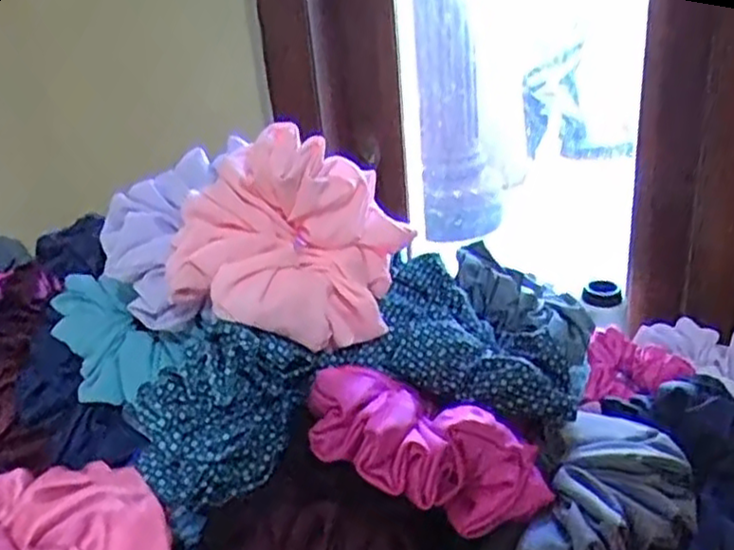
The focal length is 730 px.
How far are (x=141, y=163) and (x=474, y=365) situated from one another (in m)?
0.608

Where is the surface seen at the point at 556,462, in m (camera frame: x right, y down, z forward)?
(0.104, 0.103, 0.403)

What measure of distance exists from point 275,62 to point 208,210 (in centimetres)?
43.4

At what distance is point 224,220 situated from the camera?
383 millimetres

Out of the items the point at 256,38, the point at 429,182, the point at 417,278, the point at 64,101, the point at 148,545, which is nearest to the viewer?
the point at 148,545

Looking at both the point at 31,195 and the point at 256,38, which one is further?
the point at 31,195

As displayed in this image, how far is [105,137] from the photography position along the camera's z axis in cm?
87.3

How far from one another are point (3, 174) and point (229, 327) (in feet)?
2.153

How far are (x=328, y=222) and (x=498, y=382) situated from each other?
0.415 ft

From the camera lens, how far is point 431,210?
265.1 centimetres

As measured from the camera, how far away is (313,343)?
38.9cm

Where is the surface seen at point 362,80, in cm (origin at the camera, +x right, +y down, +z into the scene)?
(-0.5, -21.9, 82.4)

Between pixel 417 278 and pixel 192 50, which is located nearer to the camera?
pixel 417 278

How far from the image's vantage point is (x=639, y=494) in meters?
0.359

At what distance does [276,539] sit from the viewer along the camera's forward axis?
0.348 m

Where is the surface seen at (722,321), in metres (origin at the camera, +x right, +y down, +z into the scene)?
(0.521, 0.069, 1.076)

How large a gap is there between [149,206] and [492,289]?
238 mm

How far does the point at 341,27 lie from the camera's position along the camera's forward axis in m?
0.780

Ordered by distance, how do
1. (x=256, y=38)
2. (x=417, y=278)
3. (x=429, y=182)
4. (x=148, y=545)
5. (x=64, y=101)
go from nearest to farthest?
1. (x=148, y=545)
2. (x=417, y=278)
3. (x=256, y=38)
4. (x=64, y=101)
5. (x=429, y=182)

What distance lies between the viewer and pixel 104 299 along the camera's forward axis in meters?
0.458

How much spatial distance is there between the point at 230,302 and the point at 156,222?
0.285 ft

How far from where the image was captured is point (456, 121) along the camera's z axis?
221.9cm

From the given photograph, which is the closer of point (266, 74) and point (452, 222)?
point (266, 74)
